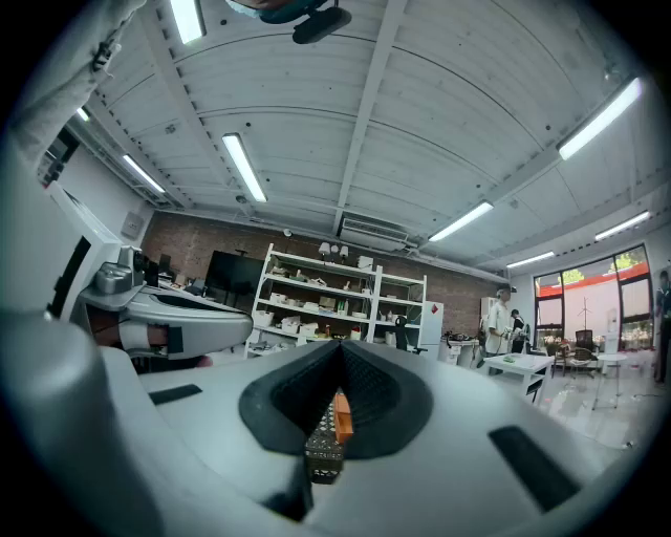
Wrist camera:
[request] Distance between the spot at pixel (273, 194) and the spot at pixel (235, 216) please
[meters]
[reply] 1.407 meters
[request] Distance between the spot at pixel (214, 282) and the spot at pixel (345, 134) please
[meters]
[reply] 3.243 meters
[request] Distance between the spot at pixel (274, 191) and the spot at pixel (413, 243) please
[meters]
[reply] 2.962 meters
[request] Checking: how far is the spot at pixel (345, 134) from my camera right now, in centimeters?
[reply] 141.8 centimeters
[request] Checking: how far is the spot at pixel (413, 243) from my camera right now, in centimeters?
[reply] 321.5 centimeters
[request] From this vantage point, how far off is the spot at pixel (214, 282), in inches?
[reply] 101.0 inches
